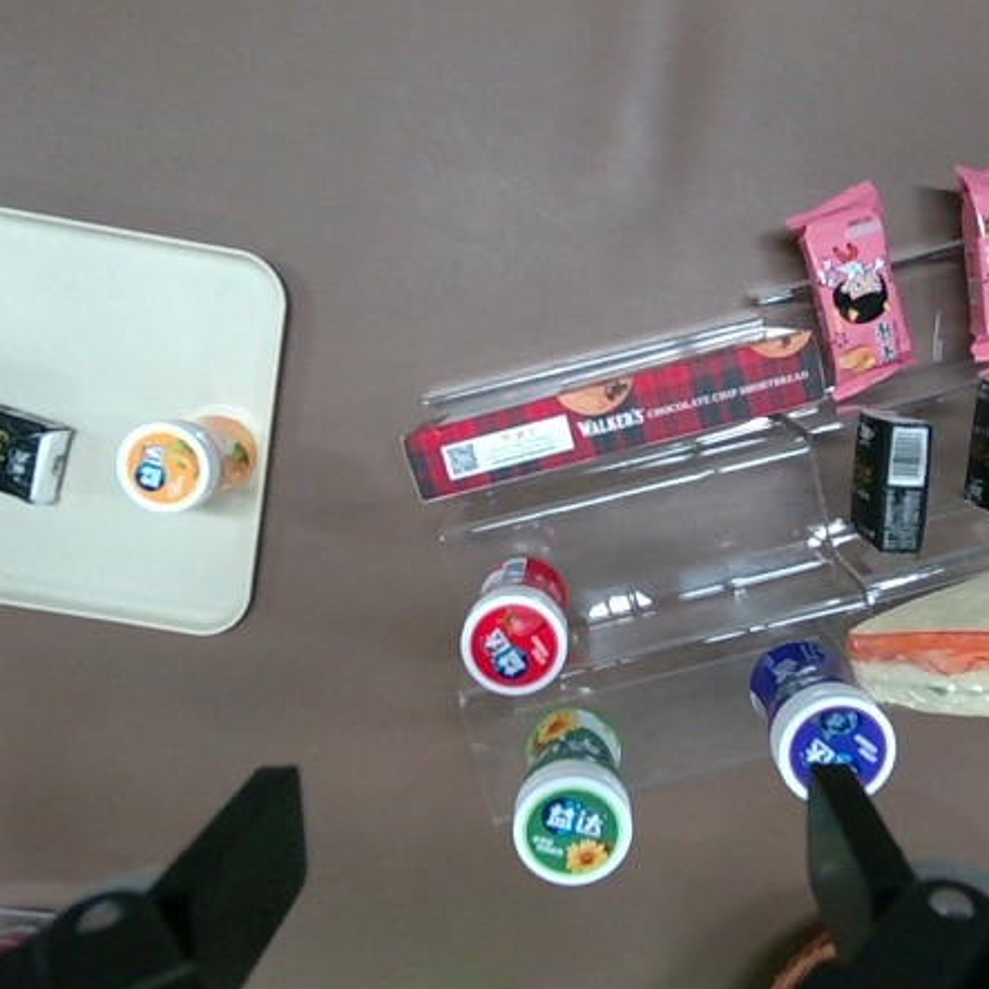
Operator: how far do the fingers have to go forward to get to the green-lidded bottle at (572, 809)
Robot: approximately 219 millimetres
Operator: how far is the green-lidded bottle at (572, 809) off the gripper line vertically in the hand cam
Robot: 126 millimetres down
